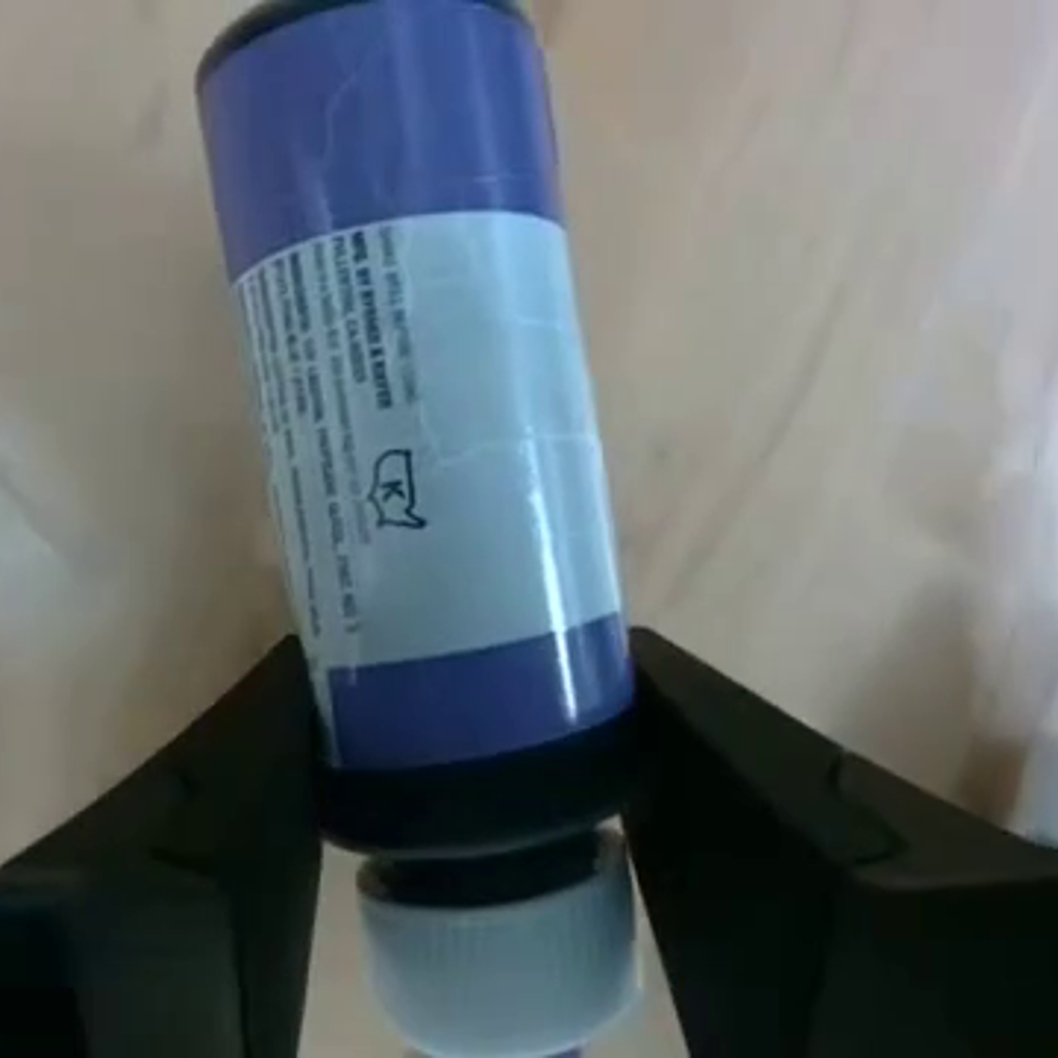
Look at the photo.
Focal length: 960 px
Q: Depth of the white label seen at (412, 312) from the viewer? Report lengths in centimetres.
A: 8.0 cm
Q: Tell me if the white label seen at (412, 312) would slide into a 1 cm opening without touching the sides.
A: nope
